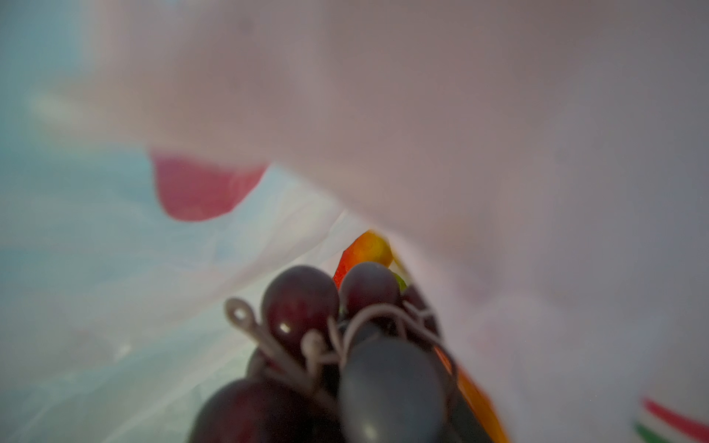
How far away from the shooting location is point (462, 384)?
0.564 ft

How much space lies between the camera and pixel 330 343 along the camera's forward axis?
73mm

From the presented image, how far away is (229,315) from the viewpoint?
7.6cm

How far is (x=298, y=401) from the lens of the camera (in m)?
0.064

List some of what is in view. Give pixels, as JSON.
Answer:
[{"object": "plastic bag", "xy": [498, 115]}]

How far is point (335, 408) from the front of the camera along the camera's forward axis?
0.063 meters
